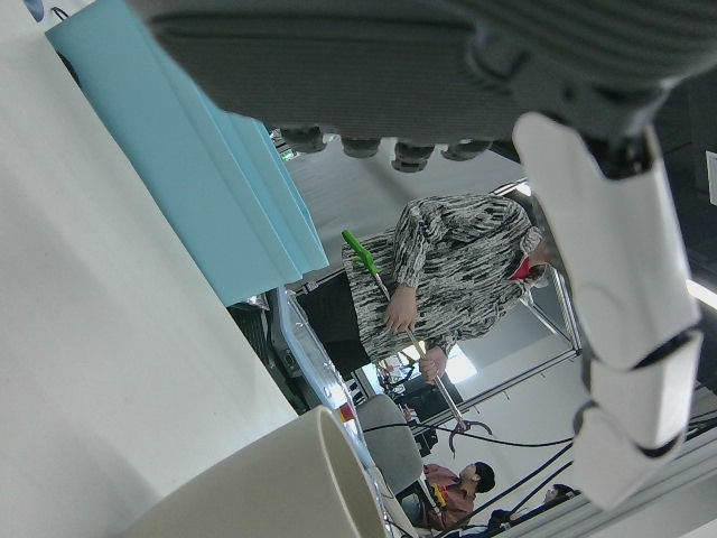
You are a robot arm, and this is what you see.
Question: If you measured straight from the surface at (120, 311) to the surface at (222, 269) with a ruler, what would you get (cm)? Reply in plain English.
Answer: Straight-line distance, the surface at (120, 311) to the surface at (222, 269): 17.9 cm.

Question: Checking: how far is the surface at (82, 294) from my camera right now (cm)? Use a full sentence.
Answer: The z-distance from the camera to the surface at (82, 294) is 26.8 cm.

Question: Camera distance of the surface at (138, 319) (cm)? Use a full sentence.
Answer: The picture puts the surface at (138, 319) at a depth of 31.1 cm.

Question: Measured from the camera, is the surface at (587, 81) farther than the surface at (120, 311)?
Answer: No

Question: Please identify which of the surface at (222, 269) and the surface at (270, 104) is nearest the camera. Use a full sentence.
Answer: Between the surface at (222, 269) and the surface at (270, 104), the lens is nearest to the surface at (270, 104).

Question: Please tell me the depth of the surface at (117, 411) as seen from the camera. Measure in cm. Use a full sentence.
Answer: Looking through the camera, the surface at (117, 411) is about 24.7 cm away.

